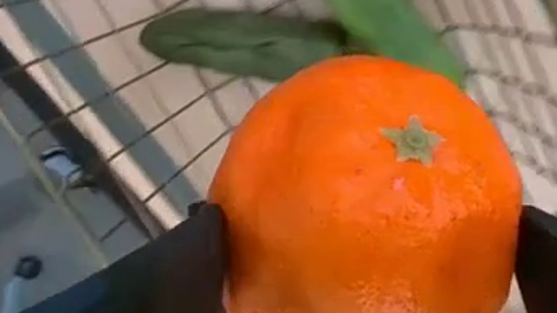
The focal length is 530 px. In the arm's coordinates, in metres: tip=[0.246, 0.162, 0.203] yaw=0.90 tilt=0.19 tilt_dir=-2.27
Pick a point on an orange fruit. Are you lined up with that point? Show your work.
Orange fruit: at (370, 205)
Going straight down, the gripper lands at: (377, 226)
Error right in the picture ~ 0.000 m
Error up in the picture ~ 0.013 m
Picture right, in the arm's axes = (cos(yaw), sin(yaw)) = (cos(0.90), sin(0.90)) = (0.622, 0.783)
Picture up, in the arm's axes = (-sin(yaw), cos(yaw)) = (-0.783, 0.622)
Move = error right * picture right + error up * picture up = 0.000 * (0.622, 0.783) + 0.013 * (-0.783, 0.622) = (-0.010, 0.008) m
New position = tip + move = (0.246, 0.162) + (-0.010, 0.008) = (0.236, 0.170) m
Length of the move = sqrt((-0.010)**2 + 0.008**2) = 0.013 m
Lined up (within 0.02 m)? 0.013 < 0.02, so yes
